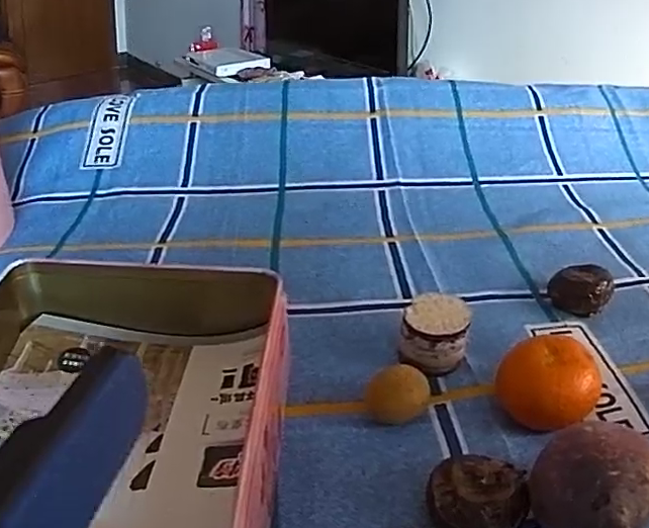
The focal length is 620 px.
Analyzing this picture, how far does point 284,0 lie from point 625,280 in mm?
2024

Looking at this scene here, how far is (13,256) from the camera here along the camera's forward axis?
1.324 feet

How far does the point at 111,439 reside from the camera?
0.10 meters

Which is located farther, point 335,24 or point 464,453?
point 335,24

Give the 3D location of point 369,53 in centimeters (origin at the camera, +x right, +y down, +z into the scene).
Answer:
(13.2, -64.5, 181.9)

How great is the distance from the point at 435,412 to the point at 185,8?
3449 mm

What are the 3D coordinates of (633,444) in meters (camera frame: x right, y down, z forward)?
(0.104, 0.066, 0.190)

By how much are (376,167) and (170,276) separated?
24.4 centimetres

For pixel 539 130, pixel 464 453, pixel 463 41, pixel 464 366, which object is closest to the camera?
pixel 464 453

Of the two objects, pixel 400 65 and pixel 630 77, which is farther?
pixel 400 65

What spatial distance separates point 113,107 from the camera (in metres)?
0.53

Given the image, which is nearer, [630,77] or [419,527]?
[419,527]

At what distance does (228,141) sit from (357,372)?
0.28 m

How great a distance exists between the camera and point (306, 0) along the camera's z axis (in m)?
2.00

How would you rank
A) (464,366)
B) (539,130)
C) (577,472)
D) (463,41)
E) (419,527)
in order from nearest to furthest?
(577,472)
(419,527)
(464,366)
(539,130)
(463,41)

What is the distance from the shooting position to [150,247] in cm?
41.2

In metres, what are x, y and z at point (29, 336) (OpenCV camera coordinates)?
(-0.163, 0.044, 0.315)

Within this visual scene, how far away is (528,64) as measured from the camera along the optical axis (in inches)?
61.25

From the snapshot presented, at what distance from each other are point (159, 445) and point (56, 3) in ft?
14.64

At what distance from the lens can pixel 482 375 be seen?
29.7 centimetres

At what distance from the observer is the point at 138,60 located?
4220 millimetres

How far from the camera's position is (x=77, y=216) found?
1.495 feet

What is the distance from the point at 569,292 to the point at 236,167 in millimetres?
285
